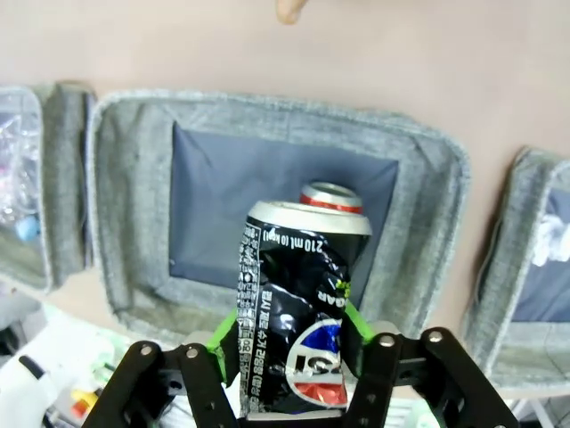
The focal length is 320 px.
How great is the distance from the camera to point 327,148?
0.27 metres

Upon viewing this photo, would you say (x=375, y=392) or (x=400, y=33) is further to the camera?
(x=400, y=33)

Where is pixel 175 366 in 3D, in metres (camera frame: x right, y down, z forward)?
(-0.036, 0.049, 0.100)

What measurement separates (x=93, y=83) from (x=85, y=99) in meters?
0.02

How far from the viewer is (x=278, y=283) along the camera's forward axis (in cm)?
10.8

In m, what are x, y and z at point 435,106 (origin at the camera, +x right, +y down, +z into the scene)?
(0.136, -0.103, 0.253)

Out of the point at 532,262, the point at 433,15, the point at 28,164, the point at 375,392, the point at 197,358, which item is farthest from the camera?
the point at 28,164

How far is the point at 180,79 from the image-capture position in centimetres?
27.8

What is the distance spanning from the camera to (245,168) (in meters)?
0.29

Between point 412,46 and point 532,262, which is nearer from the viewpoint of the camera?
point 412,46

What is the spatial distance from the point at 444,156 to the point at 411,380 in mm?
176

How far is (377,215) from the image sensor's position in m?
0.28

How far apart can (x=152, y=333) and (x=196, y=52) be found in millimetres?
269

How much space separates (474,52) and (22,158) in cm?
50.8

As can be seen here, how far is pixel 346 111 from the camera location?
0.19m

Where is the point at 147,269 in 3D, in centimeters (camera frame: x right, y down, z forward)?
(-14.6, 5.0, 32.9)

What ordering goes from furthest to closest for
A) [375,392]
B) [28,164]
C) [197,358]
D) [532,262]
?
[28,164] → [532,262] → [197,358] → [375,392]

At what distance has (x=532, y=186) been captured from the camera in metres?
0.21

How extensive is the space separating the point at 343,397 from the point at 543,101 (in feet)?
1.05

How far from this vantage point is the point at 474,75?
237 millimetres

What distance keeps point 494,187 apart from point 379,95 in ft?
0.46

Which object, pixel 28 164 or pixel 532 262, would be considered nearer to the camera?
pixel 532 262

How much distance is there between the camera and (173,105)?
0.26 m
